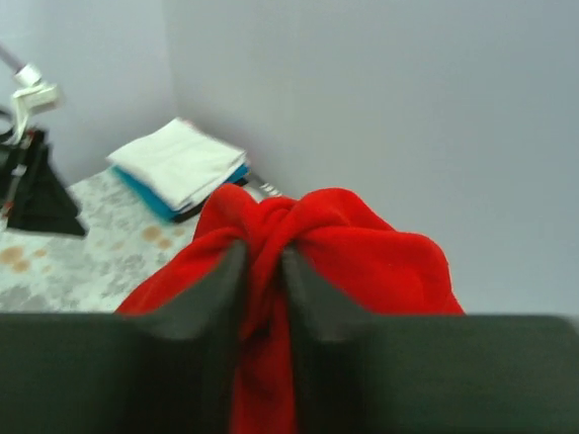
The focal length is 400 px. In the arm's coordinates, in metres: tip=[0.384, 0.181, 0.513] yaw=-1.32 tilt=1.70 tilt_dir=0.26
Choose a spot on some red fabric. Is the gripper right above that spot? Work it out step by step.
Red fabric: at (394, 271)
Where the gripper would land: (263, 246)
Gap right in the picture ~ 0.044 m
Gap up in the picture ~ -0.015 m
Picture right, in the arm's axes = (cos(yaw), sin(yaw)) = (cos(-1.32), sin(-1.32)) = (0.248, -0.969)
Picture up, in the arm's axes = (-sin(yaw), cos(yaw)) = (0.969, 0.248)
Move = gap right * picture right + gap up * picture up = 0.044 * (0.248, -0.969) + (-0.015) * (0.969, 0.248) = (-0.004, -0.046) m
New position = tip + move = (0.384, 0.181) + (-0.004, -0.046) = (0.380, 0.135) m
Length of the move = sqrt((-0.004)**2 + (-0.046)**2) = 0.046 m
Lined up (within 0.02 m)? 0.046 >= 0.02, so no
